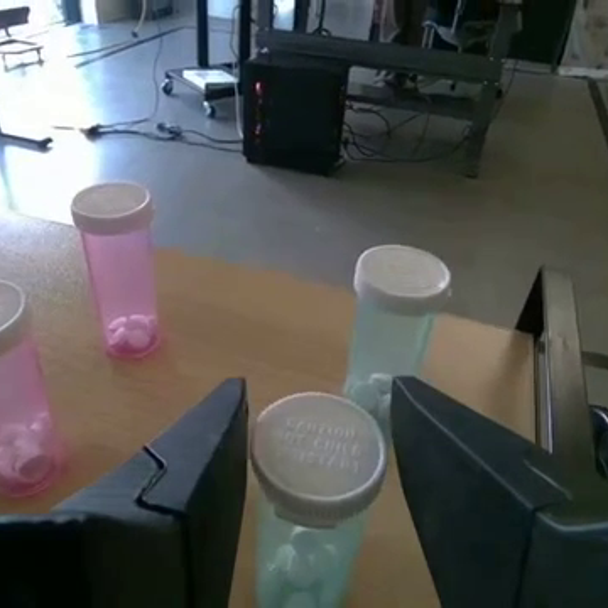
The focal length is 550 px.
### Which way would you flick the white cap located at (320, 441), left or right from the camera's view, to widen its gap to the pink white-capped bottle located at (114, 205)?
Right.

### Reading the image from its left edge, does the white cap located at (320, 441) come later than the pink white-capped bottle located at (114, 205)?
Yes.

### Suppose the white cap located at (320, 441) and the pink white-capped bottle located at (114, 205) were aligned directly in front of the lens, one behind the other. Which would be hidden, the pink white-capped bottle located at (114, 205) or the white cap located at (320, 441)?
The pink white-capped bottle.

